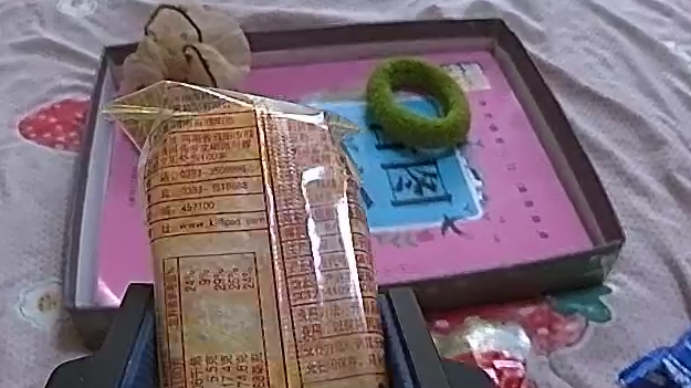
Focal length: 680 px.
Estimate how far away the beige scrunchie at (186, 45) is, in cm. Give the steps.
Physical size ≈ 7.4 cm
Edge pixels: (136, 48), (247, 44)
Apparent size = sqrt((247 - 136)^2 + (48 - 44)^2) = 111 px
Distance from the camera = focal length * physical size / apparent size = 680 * 7.4 / 111 = 45.3 cm
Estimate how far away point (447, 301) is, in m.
0.343
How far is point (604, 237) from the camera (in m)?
0.358
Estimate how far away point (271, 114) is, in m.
0.129
